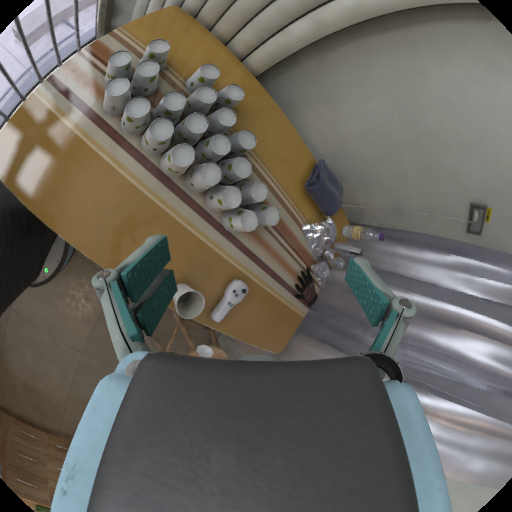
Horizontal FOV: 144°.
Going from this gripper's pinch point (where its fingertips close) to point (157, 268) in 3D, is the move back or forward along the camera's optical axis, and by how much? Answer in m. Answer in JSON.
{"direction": "back", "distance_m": 0.020}

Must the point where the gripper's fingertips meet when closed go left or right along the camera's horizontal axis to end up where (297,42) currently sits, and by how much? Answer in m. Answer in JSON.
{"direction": "right", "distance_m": 0.103}

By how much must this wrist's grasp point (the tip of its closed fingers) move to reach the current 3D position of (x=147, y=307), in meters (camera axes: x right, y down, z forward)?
(-0.063, 0.021, -0.033)

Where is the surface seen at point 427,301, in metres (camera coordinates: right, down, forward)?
(0.612, 0.162, 0.535)

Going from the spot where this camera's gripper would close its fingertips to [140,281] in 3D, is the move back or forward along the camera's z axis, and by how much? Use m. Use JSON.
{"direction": "back", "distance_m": 0.040}

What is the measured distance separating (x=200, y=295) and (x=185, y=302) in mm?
77

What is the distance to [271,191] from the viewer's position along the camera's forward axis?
61.0 centimetres

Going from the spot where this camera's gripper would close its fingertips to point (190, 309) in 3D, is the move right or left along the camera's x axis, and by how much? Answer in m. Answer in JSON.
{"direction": "left", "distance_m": 0.167}

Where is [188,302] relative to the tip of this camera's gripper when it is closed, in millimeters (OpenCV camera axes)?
(-180, 115, 375)

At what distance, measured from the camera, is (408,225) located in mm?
730

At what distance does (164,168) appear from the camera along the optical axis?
40.4 cm

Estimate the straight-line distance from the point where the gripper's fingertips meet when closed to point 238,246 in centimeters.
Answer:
45.4

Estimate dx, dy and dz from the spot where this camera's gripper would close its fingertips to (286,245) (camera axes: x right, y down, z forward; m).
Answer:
(0.102, -0.043, 0.561)

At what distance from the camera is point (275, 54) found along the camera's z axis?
1.213 feet

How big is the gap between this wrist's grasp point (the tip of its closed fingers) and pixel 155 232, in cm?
39.3

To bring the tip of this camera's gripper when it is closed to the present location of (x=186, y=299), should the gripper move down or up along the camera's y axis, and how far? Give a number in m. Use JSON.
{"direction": "down", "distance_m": 0.108}

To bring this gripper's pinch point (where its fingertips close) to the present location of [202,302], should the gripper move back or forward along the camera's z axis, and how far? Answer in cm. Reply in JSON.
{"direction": "forward", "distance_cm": 33.8}

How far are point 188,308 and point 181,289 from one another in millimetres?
61

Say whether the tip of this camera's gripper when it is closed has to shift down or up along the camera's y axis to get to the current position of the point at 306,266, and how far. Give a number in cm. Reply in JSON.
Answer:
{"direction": "down", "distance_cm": 3.4}

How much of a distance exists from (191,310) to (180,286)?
6.6 centimetres
